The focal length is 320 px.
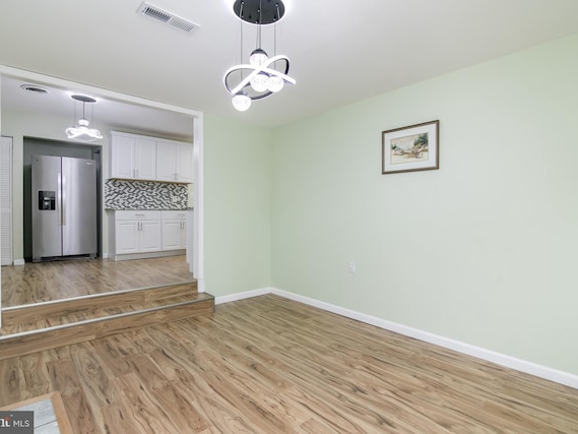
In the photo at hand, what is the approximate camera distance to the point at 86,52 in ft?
7.95

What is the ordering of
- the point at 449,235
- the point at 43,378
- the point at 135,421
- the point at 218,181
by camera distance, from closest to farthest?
the point at 135,421 < the point at 43,378 < the point at 449,235 < the point at 218,181

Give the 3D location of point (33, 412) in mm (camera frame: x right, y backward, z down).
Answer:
(-1290, -1592, 982)

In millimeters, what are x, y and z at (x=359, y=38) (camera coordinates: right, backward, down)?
(486, -2198, -1240)

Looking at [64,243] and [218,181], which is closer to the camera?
[218,181]

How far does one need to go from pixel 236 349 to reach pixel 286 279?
1.73 m

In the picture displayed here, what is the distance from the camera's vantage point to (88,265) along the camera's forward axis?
5115 millimetres

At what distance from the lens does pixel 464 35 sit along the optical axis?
216cm

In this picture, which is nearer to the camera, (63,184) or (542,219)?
(542,219)

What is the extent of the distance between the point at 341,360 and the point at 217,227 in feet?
7.50

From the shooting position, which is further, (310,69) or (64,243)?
(64,243)

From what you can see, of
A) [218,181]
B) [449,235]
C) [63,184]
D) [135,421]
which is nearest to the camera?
[135,421]

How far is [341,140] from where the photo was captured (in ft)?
12.1

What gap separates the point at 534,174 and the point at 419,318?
61.5 inches

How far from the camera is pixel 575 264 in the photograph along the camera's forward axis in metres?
2.18

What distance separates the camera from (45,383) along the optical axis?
2.19 m

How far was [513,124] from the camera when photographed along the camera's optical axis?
7.98 feet

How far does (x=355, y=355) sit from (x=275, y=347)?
0.69 metres

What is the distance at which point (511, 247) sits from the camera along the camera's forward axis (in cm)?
246

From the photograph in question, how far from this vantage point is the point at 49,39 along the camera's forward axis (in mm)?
2243

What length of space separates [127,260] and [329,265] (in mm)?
3853

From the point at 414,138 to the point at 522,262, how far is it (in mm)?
1376

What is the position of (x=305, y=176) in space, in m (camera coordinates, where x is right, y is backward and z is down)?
(0.21, -4.16, -0.53)
